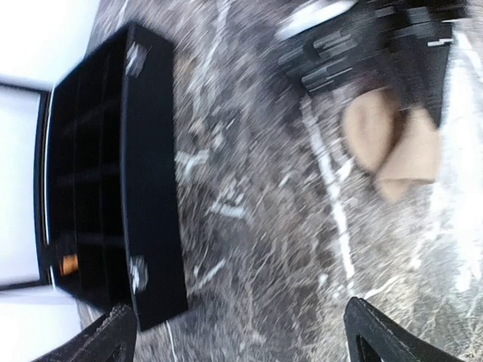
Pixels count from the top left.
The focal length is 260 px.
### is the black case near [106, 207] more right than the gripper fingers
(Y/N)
N

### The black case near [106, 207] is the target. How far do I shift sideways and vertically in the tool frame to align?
Left 0.160 metres / down 0.059 metres

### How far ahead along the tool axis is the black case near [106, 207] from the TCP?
Roughly 0.188 metres

